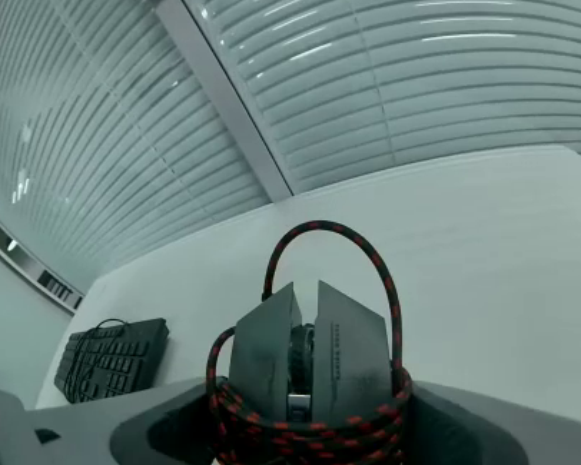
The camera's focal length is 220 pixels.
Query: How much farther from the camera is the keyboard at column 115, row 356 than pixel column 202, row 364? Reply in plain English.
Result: 2.8 cm more distance.
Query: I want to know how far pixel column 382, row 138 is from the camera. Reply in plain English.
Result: 29.5 cm or so.
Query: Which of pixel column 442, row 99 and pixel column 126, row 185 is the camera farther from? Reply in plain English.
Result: Pixel column 126, row 185 sits farther back.
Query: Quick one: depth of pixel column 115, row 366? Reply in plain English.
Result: 19.2 cm or so.
